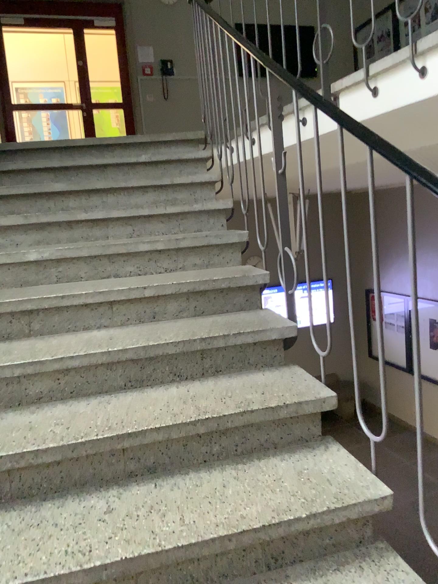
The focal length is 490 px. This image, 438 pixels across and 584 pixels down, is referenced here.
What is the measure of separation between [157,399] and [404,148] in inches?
66.4

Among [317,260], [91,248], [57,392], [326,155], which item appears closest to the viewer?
[57,392]

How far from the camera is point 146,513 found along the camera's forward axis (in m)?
1.23

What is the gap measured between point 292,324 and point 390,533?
2.46ft

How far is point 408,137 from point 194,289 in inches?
48.8

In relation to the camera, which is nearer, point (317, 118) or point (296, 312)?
point (296, 312)

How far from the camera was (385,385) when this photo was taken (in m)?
1.21

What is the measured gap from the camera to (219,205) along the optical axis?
2.57m

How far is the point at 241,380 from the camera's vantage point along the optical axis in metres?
1.66

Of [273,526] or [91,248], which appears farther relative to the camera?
[91,248]

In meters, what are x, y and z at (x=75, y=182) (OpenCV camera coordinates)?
(-0.83, -0.60, 2.82)

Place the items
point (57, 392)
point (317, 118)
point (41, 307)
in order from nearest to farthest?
point (57, 392), point (41, 307), point (317, 118)

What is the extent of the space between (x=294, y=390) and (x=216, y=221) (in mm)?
1192

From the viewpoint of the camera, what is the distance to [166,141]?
10.5 ft

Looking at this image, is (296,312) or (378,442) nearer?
(378,442)

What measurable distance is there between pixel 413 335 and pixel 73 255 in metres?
1.59

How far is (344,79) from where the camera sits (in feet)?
7.51

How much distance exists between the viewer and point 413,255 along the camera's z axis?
108 centimetres

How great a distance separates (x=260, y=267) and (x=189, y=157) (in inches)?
46.3

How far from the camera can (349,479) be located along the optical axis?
1.31 metres

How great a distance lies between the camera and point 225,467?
1413 mm

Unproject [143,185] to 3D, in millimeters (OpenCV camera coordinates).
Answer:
(-425, -576, 2785)

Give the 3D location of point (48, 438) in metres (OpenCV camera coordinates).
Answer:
(-0.47, 0.42, 1.35)
